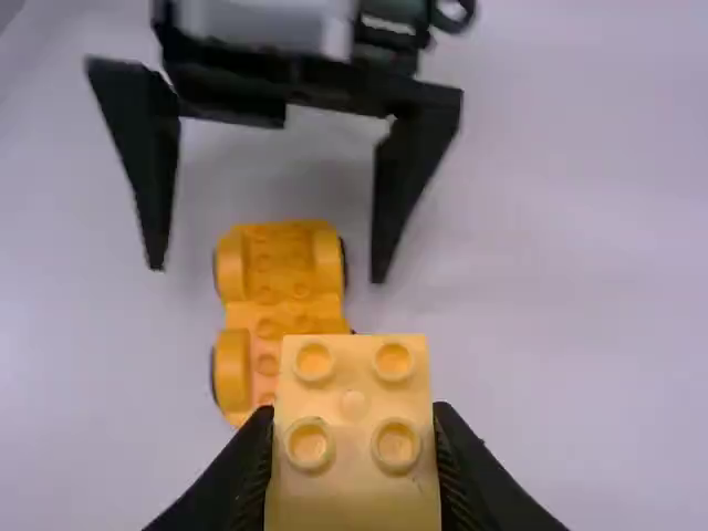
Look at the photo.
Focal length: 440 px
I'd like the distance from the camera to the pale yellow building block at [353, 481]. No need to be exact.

8 centimetres

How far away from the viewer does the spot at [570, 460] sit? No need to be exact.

19 centimetres

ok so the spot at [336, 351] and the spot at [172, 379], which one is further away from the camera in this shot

the spot at [172, 379]

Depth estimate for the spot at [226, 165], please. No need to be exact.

25 centimetres

